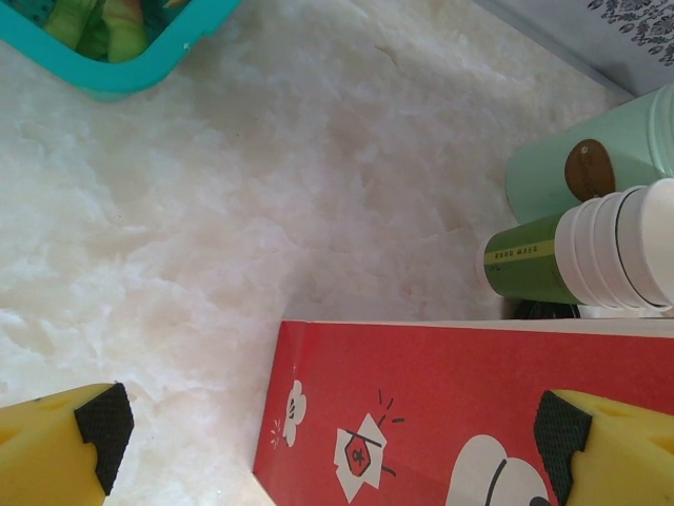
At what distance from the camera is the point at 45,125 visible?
0.261m

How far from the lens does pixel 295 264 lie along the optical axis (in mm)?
321

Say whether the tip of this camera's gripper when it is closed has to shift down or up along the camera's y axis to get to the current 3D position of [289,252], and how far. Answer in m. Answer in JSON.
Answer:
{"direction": "up", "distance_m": 0.037}

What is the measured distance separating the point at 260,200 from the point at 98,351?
14.9cm

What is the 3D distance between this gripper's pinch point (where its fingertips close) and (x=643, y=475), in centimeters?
5.7

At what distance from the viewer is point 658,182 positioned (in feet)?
0.880

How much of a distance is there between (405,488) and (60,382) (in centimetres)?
21.4

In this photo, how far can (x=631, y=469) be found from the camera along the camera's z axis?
67 mm

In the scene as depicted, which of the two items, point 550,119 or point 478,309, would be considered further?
point 550,119

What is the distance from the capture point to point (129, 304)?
0.269 metres

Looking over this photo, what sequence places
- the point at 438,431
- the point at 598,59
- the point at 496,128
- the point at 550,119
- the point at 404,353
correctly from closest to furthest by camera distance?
the point at 438,431 → the point at 404,353 → the point at 496,128 → the point at 550,119 → the point at 598,59

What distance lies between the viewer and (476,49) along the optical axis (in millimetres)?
439

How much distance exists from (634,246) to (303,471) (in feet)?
0.792

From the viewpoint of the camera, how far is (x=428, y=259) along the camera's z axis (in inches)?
14.80

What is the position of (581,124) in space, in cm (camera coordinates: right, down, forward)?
(23.1, -12.0, 37.5)

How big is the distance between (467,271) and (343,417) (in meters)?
0.240

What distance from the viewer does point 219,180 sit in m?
0.304

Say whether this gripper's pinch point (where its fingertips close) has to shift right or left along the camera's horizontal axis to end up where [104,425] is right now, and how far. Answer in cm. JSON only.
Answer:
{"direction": "left", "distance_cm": 4.8}

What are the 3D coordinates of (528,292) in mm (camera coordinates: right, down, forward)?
(171, 31, 355)

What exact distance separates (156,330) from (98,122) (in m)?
0.144

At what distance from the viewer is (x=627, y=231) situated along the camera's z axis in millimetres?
262

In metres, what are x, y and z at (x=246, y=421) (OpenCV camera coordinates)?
(-0.058, 0.116, 0.291)

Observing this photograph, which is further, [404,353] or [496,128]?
[496,128]

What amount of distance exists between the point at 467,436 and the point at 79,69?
0.211 meters

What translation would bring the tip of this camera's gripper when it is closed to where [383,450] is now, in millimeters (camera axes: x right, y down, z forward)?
(21, 44, 72)

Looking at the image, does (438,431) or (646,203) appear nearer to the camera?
(438,431)

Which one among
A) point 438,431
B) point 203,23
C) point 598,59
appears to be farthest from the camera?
point 598,59
